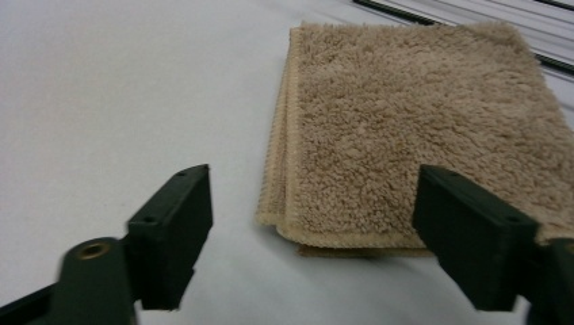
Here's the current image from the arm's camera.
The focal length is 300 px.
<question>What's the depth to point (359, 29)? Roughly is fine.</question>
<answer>roughly 173 millimetres</answer>
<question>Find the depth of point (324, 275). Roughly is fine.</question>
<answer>roughly 119 millimetres</answer>
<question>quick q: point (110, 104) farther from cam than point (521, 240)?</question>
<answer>yes</answer>
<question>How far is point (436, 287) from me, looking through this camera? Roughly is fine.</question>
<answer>roughly 114 millimetres</answer>
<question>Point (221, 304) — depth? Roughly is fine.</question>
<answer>roughly 117 millimetres</answer>
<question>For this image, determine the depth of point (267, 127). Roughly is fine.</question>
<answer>roughly 163 millimetres</answer>
